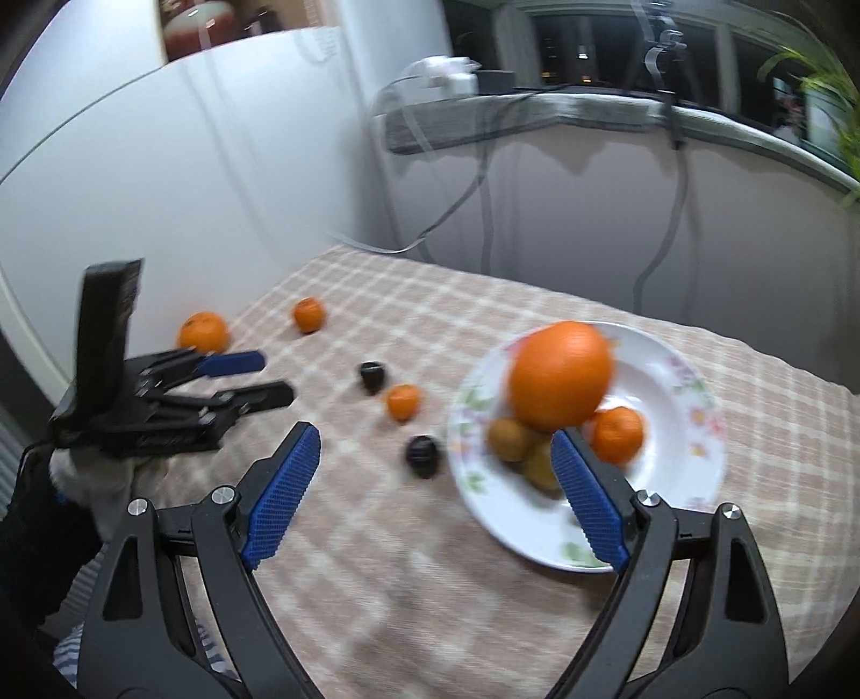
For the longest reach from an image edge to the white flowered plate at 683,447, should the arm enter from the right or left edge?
left
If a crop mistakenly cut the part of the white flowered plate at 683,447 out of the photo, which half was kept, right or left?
left
